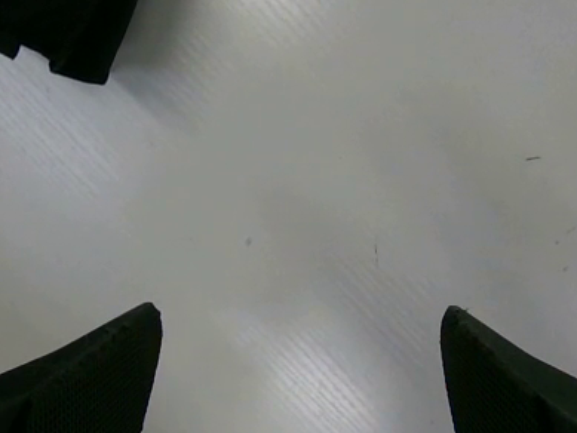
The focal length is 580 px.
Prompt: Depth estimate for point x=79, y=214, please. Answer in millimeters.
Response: 335 millimeters.

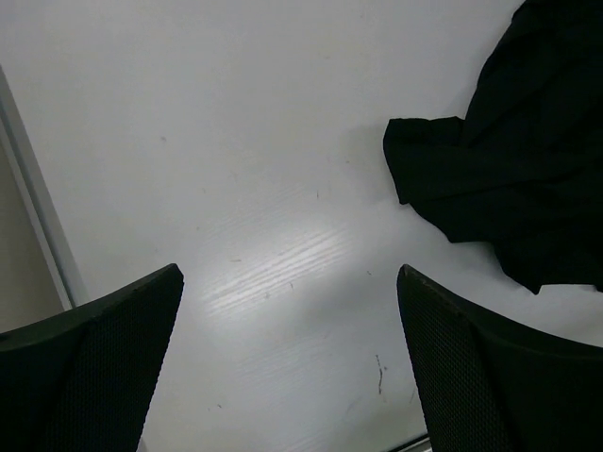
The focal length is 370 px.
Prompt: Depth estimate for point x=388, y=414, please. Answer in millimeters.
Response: 379 millimeters.

